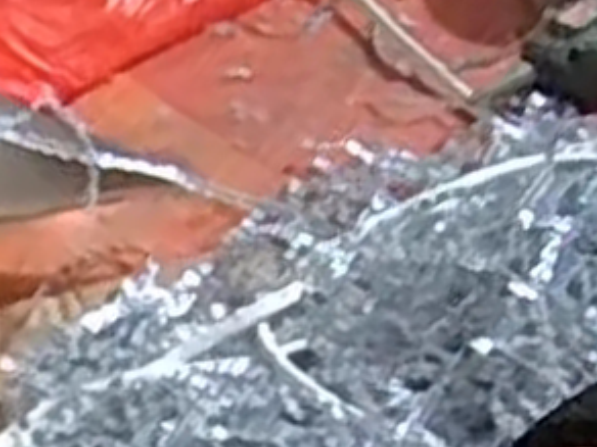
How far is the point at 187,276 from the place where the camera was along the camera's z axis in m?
0.50

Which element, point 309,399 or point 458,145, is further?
point 458,145

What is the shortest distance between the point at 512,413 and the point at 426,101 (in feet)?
0.63

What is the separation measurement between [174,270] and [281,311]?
0.211 ft

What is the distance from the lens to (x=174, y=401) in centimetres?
43.2

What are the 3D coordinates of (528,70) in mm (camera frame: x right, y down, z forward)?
(82, -55, 558)

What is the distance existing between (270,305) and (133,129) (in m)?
0.14

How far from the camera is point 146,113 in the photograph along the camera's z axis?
58.9 cm

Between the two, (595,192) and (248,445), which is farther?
(595,192)

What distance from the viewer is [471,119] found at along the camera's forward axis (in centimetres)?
56.2

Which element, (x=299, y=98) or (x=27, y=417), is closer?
(x=27, y=417)

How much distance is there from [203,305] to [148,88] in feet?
0.47

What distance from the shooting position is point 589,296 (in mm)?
444

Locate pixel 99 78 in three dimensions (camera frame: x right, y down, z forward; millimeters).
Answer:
(-73, -54, 596)

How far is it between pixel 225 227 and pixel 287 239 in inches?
1.85

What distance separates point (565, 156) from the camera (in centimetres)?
50.9

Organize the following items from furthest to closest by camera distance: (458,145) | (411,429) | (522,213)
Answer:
(458,145) → (522,213) → (411,429)

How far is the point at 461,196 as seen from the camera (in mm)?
492

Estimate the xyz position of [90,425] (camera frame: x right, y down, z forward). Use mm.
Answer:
(-54, 54, 431)

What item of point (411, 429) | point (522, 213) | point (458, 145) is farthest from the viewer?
point (458, 145)

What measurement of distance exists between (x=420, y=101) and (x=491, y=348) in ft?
0.56

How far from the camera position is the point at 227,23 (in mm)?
621

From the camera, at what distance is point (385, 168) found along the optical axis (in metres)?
0.53
